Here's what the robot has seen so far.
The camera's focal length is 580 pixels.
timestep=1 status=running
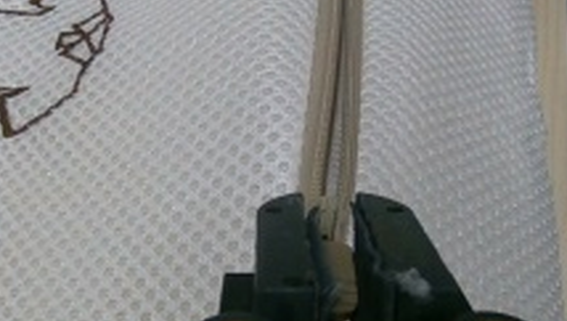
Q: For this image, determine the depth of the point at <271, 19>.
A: ~7.8 in
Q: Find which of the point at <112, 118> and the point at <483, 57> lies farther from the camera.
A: The point at <483, 57>
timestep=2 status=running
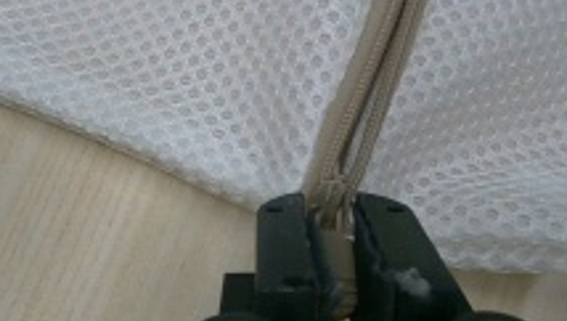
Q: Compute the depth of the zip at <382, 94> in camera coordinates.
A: ~5.6 in
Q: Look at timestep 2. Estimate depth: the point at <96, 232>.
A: ~5.7 in
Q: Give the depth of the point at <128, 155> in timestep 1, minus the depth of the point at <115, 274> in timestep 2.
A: 0.9 in
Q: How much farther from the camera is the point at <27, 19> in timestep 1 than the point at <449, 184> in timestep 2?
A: 1.8 in
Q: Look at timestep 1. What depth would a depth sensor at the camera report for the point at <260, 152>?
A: ~6.7 in
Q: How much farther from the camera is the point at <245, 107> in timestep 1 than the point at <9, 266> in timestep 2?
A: 1.5 in
